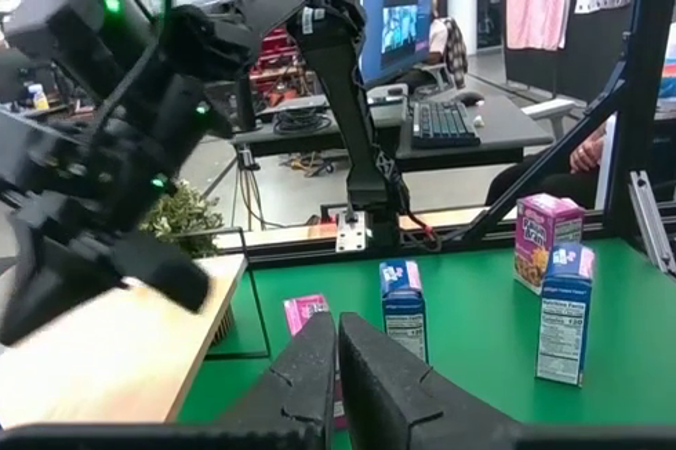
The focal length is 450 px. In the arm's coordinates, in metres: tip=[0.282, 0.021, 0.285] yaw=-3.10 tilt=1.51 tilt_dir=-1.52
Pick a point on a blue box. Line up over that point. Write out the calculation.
Blue box: at (564, 283)
Spot straight below the gripper: below the image
Gap right in the image ~ 0.212 m
Gap up in the image ~ 0.269 m
Image right, in the arm's axes = (cos(yaw), sin(yaw)) = (cos(-3.10), sin(-3.10)) = (-0.999, -0.042)
Image up, in the arm's axes = (-sin(yaw), cos(yaw)) = (0.042, -0.999)
Move = gap right * image right + gap up * image up = 0.212 * (-0.999, -0.042) + 0.269 * (0.042, -0.999) = (-0.200, -0.278) m
Goal = tip + move = (0.282, 0.021) + (-0.200, -0.278) = (0.082, -0.257) m
Distance to move = sqrt((-0.200)**2 + (-0.278)**2) = 0.342 m
Lined up before moving (within 0.02 m)? 0.342 >= 0.02, so no
